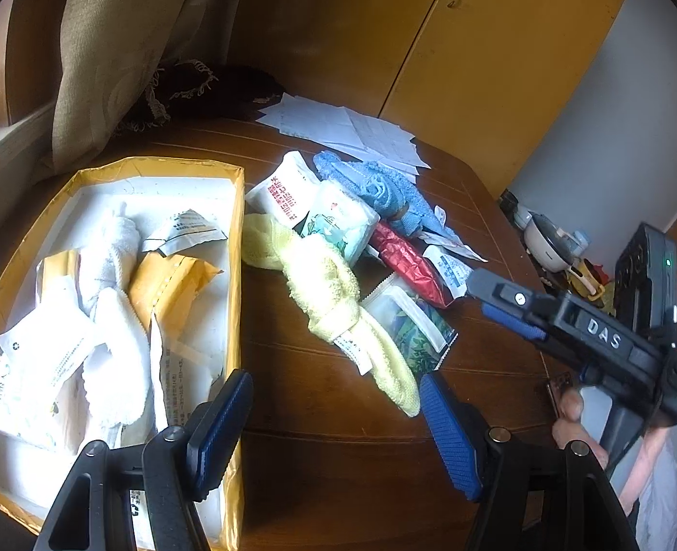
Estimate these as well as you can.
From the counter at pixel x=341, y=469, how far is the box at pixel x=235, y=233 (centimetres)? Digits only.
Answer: 18.0
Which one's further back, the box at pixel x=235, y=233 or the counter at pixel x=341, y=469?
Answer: box
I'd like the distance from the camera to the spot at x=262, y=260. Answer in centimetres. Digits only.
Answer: 23.9
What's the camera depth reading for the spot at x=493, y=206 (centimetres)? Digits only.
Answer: 57.8
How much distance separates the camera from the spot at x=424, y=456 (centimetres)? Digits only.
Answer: 18.7
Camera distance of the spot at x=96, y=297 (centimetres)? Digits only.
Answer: 14.1
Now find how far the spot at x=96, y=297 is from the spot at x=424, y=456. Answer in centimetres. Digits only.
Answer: 25.5
